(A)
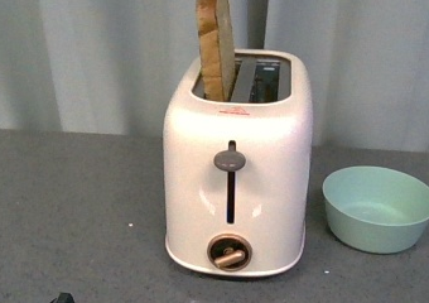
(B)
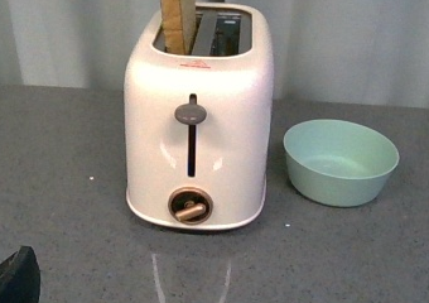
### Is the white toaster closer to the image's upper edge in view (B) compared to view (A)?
Yes

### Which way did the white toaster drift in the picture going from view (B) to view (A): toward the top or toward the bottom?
Toward the bottom

